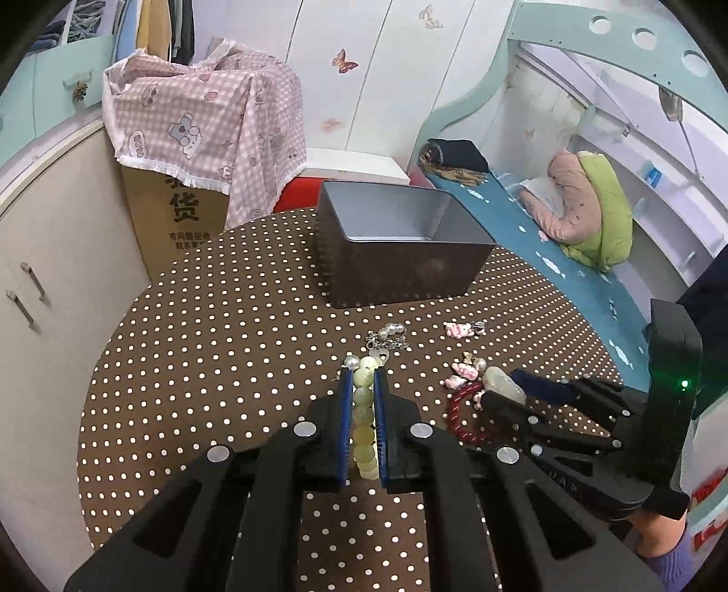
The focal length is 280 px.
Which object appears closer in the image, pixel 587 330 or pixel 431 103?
pixel 587 330

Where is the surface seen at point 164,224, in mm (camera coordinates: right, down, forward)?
(-651, -261, 713)

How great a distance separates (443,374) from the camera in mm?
210

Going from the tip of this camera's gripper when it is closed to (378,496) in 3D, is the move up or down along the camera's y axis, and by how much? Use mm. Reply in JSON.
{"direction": "down", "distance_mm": 80}

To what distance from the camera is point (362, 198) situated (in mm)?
256

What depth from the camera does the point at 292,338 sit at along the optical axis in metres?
0.201

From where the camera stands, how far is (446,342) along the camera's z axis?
232 mm

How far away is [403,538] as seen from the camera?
0.407 ft

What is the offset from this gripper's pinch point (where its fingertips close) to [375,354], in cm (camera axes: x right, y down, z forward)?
(0.7, 0.1, 7.7)

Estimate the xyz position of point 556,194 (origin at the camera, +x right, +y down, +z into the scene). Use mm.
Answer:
(1039, -606, 1186)

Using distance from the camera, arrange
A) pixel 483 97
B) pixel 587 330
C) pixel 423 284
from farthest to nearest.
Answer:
pixel 483 97, pixel 587 330, pixel 423 284

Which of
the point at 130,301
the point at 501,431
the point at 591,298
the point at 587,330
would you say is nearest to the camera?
the point at 501,431

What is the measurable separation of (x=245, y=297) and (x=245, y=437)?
113mm

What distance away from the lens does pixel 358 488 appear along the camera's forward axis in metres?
0.142

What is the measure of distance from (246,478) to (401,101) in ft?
5.206

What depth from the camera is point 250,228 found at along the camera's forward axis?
0.270 meters

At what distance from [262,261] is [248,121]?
20.10 inches

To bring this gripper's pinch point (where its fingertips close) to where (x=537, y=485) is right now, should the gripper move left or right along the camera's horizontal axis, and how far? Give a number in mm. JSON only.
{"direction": "right", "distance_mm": 41}

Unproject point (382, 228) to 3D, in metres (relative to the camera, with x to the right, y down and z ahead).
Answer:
(0.018, -0.083, 0.297)

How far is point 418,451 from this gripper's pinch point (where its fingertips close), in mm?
64

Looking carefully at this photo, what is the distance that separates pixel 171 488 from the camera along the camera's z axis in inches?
1.75

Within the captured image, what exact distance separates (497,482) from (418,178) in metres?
1.535

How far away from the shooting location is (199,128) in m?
0.496

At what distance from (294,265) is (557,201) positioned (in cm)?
152.4

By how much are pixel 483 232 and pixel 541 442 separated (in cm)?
18.8

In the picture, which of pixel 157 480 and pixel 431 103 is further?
pixel 431 103
